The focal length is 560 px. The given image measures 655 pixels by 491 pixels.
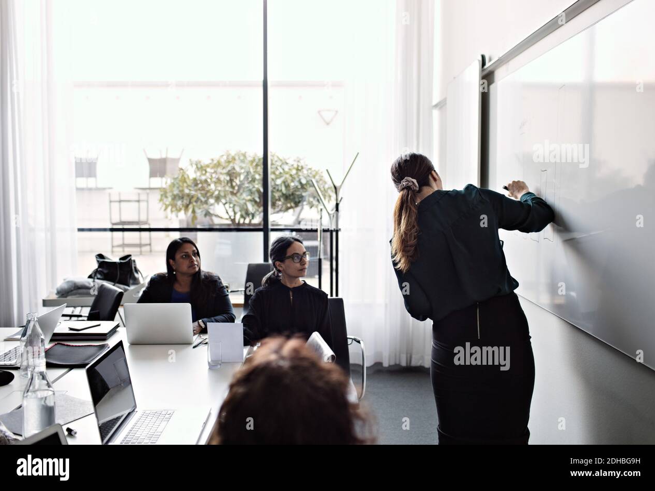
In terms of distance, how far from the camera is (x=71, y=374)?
2457mm

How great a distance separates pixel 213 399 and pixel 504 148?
5.95 ft

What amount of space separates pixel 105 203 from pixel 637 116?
15.1 ft

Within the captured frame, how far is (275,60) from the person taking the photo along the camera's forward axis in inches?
196

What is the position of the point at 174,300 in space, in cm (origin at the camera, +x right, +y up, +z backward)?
(-93, -33, -339)

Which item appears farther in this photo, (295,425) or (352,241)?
(352,241)

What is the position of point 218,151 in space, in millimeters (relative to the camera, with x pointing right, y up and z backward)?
(-986, 847, -5057)

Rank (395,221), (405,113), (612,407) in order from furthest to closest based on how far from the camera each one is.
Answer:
(405,113) > (395,221) > (612,407)

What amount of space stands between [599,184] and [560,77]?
0.53m

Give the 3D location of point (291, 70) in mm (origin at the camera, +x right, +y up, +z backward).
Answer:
(-318, 1561, -4989)

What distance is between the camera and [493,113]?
2994mm

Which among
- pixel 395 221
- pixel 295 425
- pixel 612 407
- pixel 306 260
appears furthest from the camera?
pixel 306 260

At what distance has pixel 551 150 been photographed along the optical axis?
213 centimetres

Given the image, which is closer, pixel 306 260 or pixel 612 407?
pixel 612 407

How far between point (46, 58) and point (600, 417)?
16.3 feet

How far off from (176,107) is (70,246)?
1567 mm

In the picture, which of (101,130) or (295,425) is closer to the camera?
(295,425)

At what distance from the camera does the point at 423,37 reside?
465cm

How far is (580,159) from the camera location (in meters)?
1.89

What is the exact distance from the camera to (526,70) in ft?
8.02

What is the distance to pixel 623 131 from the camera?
161 cm

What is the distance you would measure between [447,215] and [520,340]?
55 cm

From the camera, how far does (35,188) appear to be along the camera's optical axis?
4.91 meters
